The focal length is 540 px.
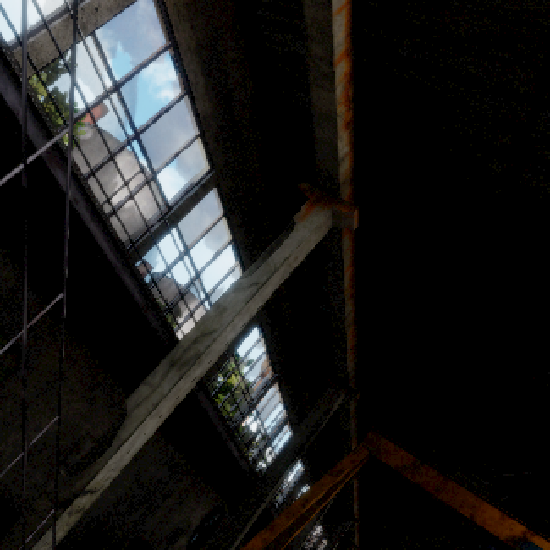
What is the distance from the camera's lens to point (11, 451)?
10.2 metres

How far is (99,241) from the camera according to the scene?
6.41 m

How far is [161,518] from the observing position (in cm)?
1685

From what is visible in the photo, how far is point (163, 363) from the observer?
8.25 meters

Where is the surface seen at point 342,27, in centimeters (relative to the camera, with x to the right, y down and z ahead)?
(91, -324, 745)

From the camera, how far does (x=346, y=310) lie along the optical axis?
42.0ft

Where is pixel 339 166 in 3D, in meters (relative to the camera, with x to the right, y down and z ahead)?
(1.08, -1.76, 9.17)

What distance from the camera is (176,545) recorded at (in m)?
18.9

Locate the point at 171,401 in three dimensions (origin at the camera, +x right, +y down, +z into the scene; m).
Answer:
(-1.56, 1.95, 8.11)

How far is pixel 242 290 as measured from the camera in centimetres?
886

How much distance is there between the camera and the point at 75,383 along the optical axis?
35.4 feet

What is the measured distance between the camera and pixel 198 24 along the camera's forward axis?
948cm
